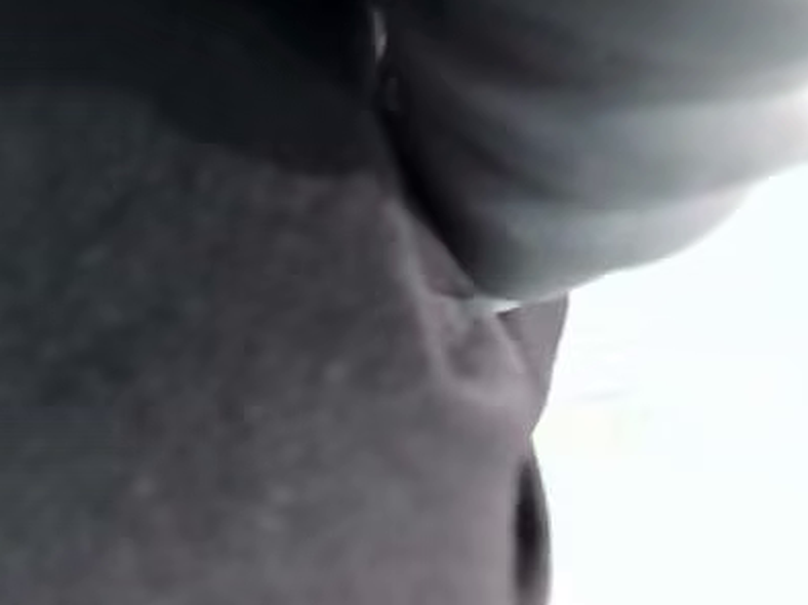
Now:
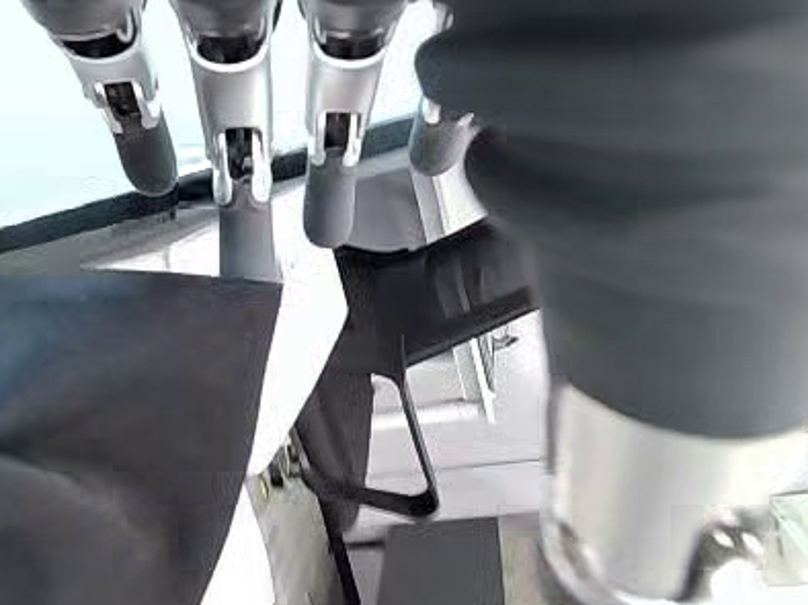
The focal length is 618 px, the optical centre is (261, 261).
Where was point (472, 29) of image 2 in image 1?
on the gripper
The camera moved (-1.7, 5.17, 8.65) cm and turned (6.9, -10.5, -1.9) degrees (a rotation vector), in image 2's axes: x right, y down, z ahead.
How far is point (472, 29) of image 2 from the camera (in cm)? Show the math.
Same point in image 1: it moves with the camera, so can't triangulate
Estimated depth ≈ 6.1 cm
